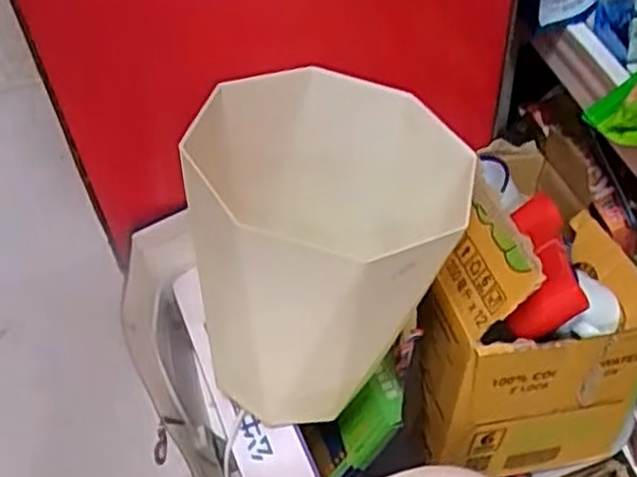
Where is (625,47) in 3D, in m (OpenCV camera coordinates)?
(0.249, -0.155, 0.597)

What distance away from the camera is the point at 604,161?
2.328 ft

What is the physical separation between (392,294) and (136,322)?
0.27 m

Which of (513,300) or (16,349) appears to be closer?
(513,300)

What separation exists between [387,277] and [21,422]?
0.85 meters

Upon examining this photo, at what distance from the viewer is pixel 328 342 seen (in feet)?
1.73

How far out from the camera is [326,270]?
0.47m

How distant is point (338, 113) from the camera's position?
1.950ft

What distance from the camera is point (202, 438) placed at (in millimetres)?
714

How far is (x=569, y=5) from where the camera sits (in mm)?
647

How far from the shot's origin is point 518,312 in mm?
571

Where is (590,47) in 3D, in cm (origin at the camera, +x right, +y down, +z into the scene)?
(24.2, -17.1, 65.7)

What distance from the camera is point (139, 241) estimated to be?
0.70 meters

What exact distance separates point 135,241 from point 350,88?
0.817ft

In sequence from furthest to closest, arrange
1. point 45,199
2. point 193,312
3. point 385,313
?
point 45,199
point 193,312
point 385,313

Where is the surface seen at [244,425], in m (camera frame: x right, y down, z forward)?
(-0.063, 0.160, 0.644)

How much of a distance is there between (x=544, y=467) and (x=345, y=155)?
355 mm

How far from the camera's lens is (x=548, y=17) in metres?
0.65

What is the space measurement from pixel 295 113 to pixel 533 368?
0.904 ft

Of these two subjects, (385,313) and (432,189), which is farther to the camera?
(432,189)

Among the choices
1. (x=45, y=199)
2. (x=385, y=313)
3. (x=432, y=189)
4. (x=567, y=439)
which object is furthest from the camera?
(x=45, y=199)

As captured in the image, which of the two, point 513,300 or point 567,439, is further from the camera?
point 567,439

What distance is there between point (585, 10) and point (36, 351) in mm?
898
